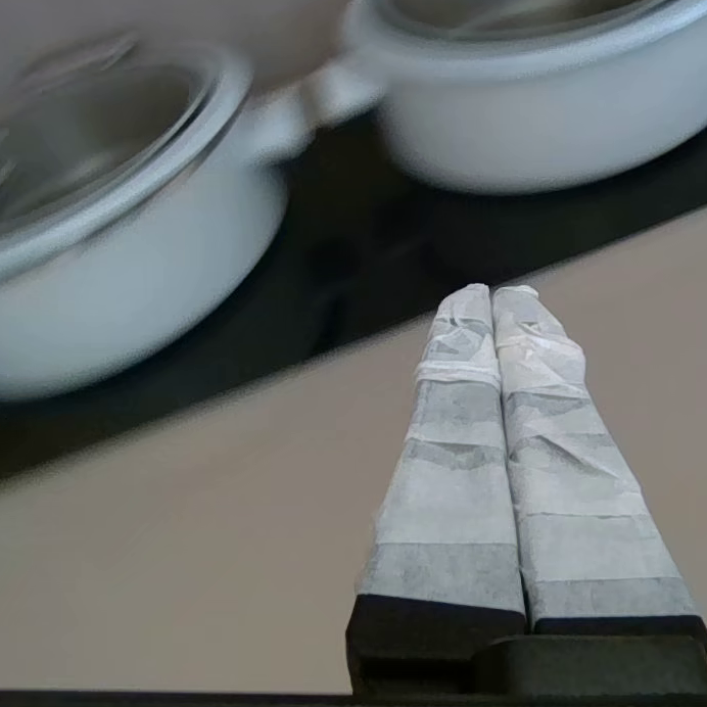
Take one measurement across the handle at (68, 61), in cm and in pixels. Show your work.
Actual size ≈ 12.7 cm
Edge pixels: (19, 76), (139, 42)
Size in the image = √((139 − 19)² + (76 − 42)²) = 125 px
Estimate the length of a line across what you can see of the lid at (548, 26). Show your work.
Actual size ≈ 27.0 cm
Edge pixels: (343, 26), (686, 26)
Size in the image = 686 − 343 = 343 px
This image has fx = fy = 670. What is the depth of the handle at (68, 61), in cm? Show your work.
Depth = focal length × actual size / size in the image = 670 × 12.7 / 125 = 68.1 cm
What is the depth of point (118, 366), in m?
0.490
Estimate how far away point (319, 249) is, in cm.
54.0
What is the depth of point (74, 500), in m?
0.416
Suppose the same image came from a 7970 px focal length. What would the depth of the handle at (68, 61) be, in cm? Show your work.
Depth = focal length × actual size / size in the image = 7970 × 12.7 / 125 = 809.8 cm
